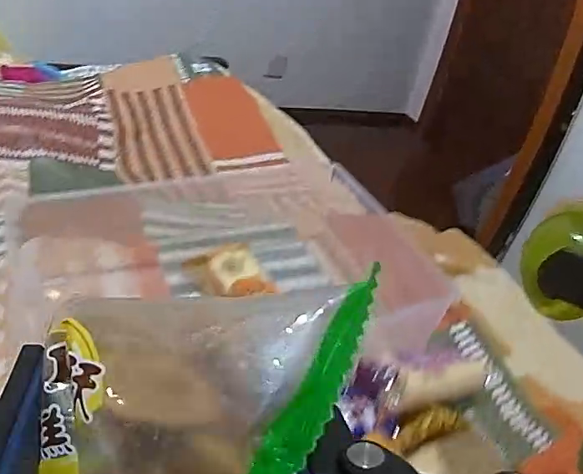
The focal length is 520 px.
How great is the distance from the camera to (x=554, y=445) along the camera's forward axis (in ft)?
1.01

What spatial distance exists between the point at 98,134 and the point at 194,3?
1.20m

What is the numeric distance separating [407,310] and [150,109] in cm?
54.0

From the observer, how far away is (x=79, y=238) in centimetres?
38.6

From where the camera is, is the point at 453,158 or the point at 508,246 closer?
the point at 508,246

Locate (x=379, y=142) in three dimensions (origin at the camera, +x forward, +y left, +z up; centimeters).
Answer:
(231.0, -41.4, 42.2)

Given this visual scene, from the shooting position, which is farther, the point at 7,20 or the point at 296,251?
the point at 7,20

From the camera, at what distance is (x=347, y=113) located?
2337 mm

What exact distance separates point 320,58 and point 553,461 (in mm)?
1972

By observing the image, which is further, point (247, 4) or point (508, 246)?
point (247, 4)

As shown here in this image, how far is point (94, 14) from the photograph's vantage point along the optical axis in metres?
1.45

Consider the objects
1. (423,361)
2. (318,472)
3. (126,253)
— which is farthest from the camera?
(126,253)

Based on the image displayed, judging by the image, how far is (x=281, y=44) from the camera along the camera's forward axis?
191.4 centimetres

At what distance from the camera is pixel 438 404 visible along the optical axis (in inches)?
11.13

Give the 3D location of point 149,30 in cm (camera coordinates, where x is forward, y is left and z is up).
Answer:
(159.0, 45.4, 70.1)

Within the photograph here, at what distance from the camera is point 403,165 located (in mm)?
2169

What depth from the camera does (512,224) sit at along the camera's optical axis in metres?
1.43

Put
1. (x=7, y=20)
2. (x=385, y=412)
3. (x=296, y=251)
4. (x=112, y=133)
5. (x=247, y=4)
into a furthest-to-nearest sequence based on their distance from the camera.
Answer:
(x=247, y=4), (x=7, y=20), (x=112, y=133), (x=296, y=251), (x=385, y=412)

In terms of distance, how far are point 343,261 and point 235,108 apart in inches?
15.14

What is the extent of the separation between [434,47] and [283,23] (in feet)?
2.83

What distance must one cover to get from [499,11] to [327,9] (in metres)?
0.78

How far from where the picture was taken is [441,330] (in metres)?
0.38

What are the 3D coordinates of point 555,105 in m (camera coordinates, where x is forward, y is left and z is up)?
(1.215, -0.727, 0.331)
